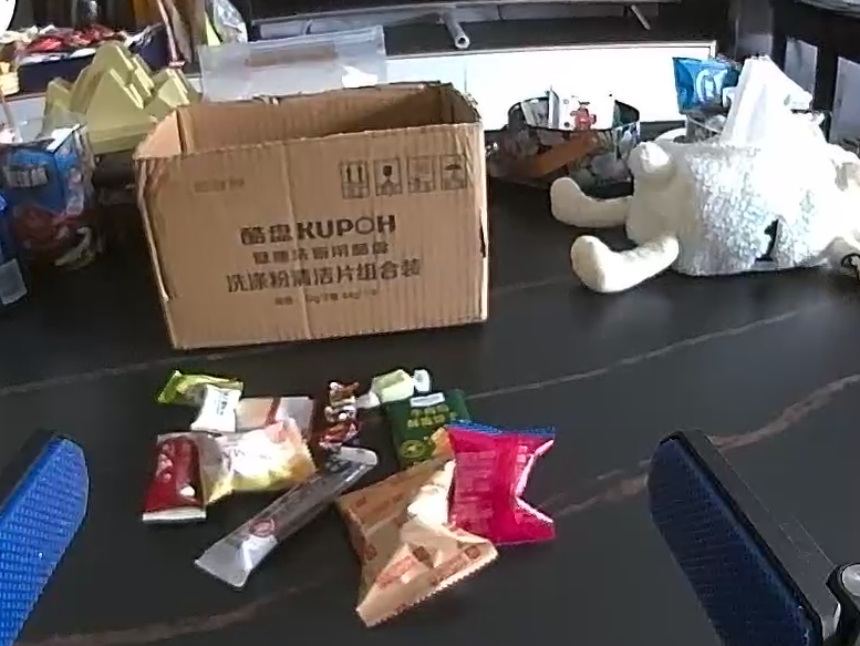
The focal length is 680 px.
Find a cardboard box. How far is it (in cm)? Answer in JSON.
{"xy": [337, 213], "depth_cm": 44.2}
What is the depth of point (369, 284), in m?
0.469
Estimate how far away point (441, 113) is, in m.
0.565
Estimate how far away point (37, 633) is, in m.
0.269
